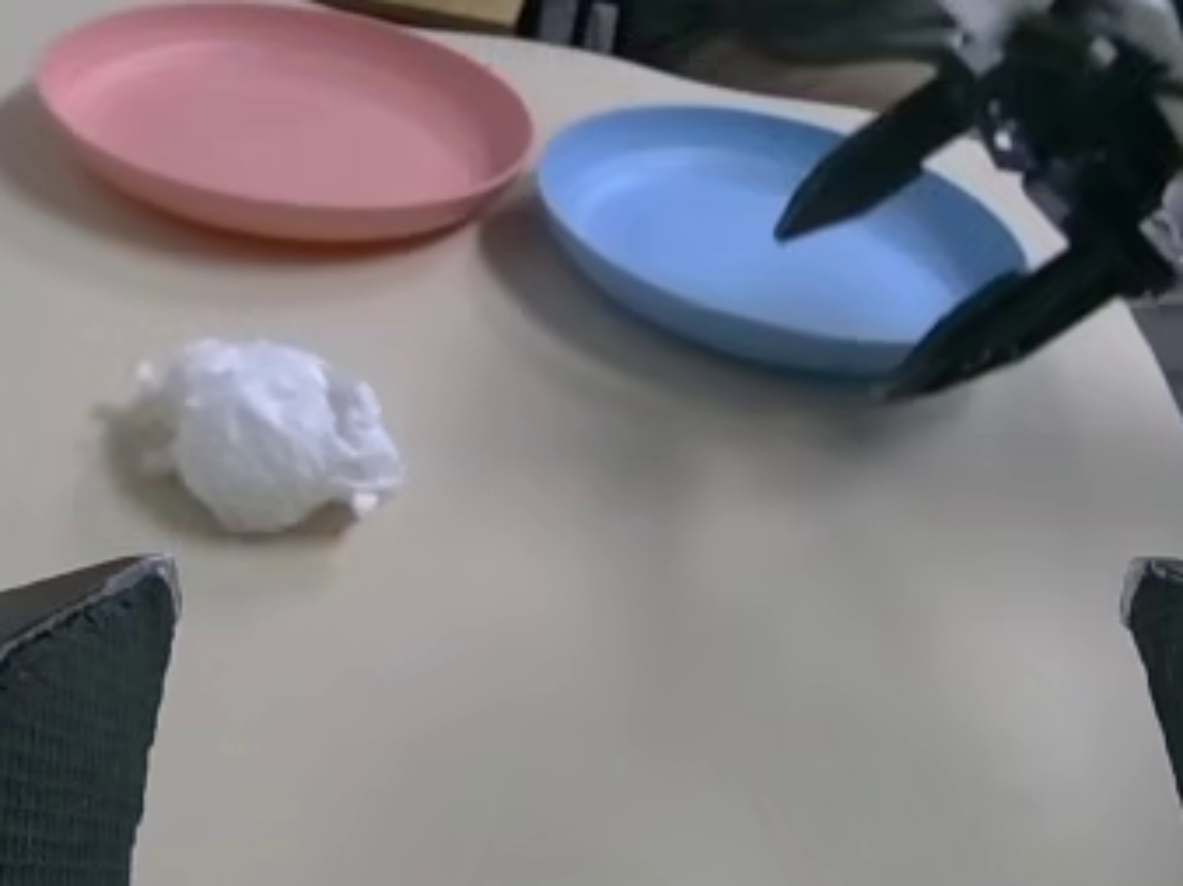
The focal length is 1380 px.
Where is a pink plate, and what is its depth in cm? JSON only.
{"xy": [292, 124], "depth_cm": 54.7}
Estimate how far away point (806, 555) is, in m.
0.38
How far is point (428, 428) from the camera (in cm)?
40.4
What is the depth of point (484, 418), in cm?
41.1
